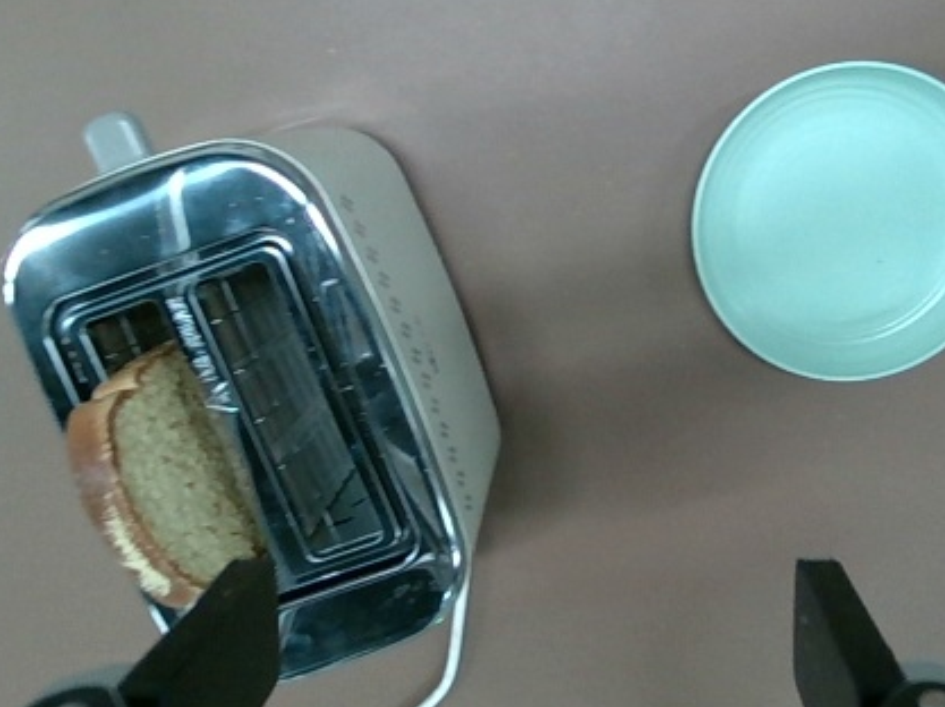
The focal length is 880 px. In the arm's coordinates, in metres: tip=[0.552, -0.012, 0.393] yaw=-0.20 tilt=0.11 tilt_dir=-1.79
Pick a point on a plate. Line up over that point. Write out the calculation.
Plate: at (855, 196)
Spot straight below the gripper: (578, 219)
Gap right in the picture ~ 0.174 m
Gap up in the picture ~ 0.011 m
Picture right, in the arm's axes = (cos(yaw), sin(yaw)) = (cos(-0.20), sin(-0.20)) = (0.980, -0.199)
Picture up, in the arm's axes = (-sin(yaw), cos(yaw)) = (0.199, 0.980)
Move = gap right * picture right + gap up * picture up = 0.174 * (0.980, -0.199) + 0.011 * (0.199, 0.980) = (0.173, -0.024) m
New position = tip + move = (0.552, -0.012) + (0.173, -0.024) = (0.725, -0.036) m
Length of the move = sqrt(0.173**2 + (-0.024)**2) = 0.175 m
Lined up to begin with (within 0.02 m)? 0.175 >= 0.02, so no
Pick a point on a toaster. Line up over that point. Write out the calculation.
Toaster: at (277, 257)
Spot straight below the gripper: (578, 219)
Gap right in the picture ~ -0.125 m
Gap up in the picture ~ 0.018 m, ignoring height (the point only appears below the landing spot because of the viewpoint)
Picture right, in the arm's axes = (cos(yaw), sin(yaw)) = (cos(-0.20), sin(-0.20)) = (0.980, -0.199)
Picture up, in the arm's axes = (-sin(yaw), cos(yaw)) = (0.199, 0.980)
Move = gap right * picture right + gap up * picture up = -0.125 * (0.980, -0.199) + 0.018 * (0.199, 0.980) = (-0.119, 0.043) m
New position = tip + move = (0.552, -0.012) + (-0.119, 0.043) = (0.433, 0.031) m
Length of the move = sqrt((-0.119)**2 + 0.043**2) = 0.127 m
Lined up to begin with (within 0.02 m)? 0.127 >= 0.02, so no
